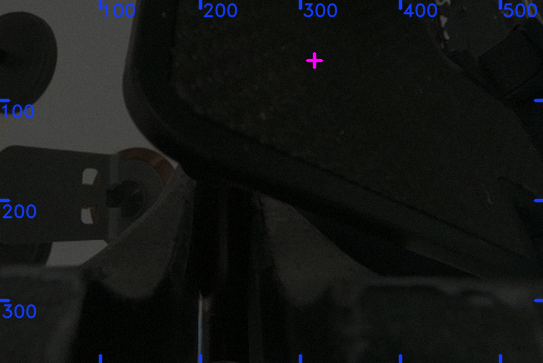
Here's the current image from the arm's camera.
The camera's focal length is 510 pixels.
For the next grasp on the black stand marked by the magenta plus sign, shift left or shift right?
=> Right
